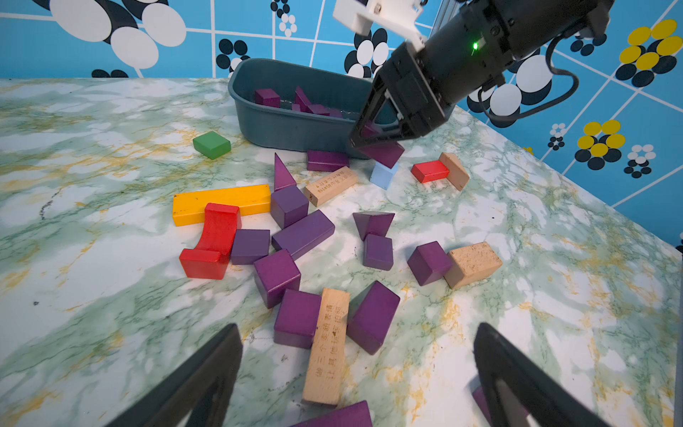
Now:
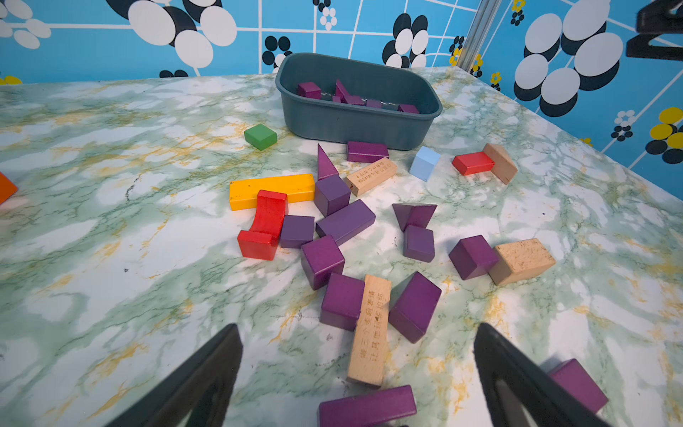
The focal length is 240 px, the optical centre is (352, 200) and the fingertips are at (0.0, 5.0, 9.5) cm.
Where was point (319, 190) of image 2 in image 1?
[275, 201]
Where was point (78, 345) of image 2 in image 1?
out of view
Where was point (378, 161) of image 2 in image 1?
[338, 170]
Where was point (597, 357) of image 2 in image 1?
[539, 349]
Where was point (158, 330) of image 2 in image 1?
[77, 372]
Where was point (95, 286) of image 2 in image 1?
out of view
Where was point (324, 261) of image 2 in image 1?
[278, 277]
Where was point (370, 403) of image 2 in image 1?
[325, 425]
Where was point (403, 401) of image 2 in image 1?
[359, 419]
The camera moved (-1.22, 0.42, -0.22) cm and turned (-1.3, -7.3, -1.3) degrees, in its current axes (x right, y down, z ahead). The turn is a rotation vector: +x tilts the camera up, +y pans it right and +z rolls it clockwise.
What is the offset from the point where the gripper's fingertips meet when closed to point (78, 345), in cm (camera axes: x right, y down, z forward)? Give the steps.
In image 1: out of view, so can't triangulate
Depth by eye ~ 16.3 cm
Right of the camera ~ -18.7 cm
Down from the camera ~ 9.3 cm
Offset = (right, down, depth) - fingertips = (-18.7, 9.3, 16.3) - (0.0, 5.0, 9.5) = (-18.7, 4.3, 6.8) cm
Would the fingertips close on that exact spot? no
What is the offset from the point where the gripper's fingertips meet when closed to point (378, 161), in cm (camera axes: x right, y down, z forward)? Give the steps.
In image 1: (338, 170)
Lens distortion: small
With the camera's turn undone = (338, 170) rotated by (1.3, 7.3, 1.3) degrees = (369, 164)
Disparity in x = 369 - 378 = -9 px, too small to triangulate
Depth by eye ~ 33.4 cm
Right of the camera ~ 3.5 cm
Down from the camera ~ -5.1 cm
Offset = (right, down, depth) - fingertips = (3.5, -5.1, 33.4) - (0.0, 5.0, 9.5) = (3.5, -10.1, 23.9) cm
Would the fingertips close on that exact spot? no
